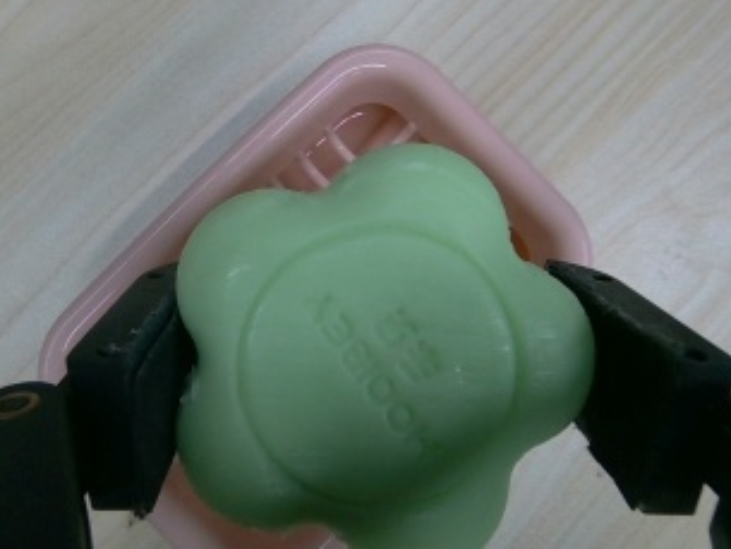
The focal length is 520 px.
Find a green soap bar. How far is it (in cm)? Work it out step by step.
Location: (394, 344)
Edges: (197, 346), (593, 346)
Apparent size = 593 − 197 = 396 px
Actual size ≈ 5.9 cm
Depth = focal length × actual size ÷ apparent size = 520 × 5.9 ÷ 396 = 7.7 cm
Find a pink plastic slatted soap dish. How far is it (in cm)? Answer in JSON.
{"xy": [377, 99], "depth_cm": 13.1}
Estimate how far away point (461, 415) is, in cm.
7.1
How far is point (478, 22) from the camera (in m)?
0.158
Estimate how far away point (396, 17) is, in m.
0.157
